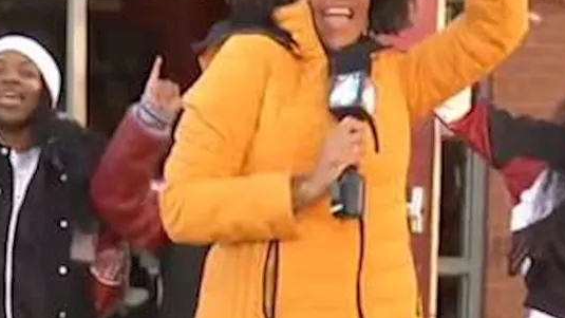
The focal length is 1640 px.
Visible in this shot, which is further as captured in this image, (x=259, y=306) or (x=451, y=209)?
(x=451, y=209)

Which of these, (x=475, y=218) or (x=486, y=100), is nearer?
(x=486, y=100)

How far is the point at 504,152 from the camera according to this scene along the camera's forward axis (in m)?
4.92

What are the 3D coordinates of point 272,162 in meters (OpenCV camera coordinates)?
(-0.02, 0.01, 3.31)

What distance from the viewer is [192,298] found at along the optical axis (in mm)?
4468

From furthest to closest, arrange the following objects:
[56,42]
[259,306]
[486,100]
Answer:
[56,42], [486,100], [259,306]

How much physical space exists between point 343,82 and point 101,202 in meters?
1.21

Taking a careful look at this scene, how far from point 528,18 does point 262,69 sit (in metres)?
0.72

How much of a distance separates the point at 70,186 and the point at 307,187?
133cm

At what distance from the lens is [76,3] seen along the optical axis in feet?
27.8

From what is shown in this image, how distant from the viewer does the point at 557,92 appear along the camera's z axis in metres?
8.93

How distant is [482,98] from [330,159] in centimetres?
223

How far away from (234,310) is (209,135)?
1.16ft

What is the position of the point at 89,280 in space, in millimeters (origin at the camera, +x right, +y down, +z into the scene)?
(-521, 328, 4398)

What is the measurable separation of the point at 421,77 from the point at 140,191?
1.00 meters

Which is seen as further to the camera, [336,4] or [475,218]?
[475,218]

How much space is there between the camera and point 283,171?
329 cm

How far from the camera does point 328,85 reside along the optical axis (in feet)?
10.9

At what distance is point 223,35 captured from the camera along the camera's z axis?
3459 mm

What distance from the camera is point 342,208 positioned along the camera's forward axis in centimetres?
317

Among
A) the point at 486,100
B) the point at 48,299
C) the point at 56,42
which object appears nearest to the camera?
the point at 48,299

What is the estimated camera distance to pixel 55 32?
28.1 ft

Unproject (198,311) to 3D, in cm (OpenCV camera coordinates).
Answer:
(-18, 33, 353)
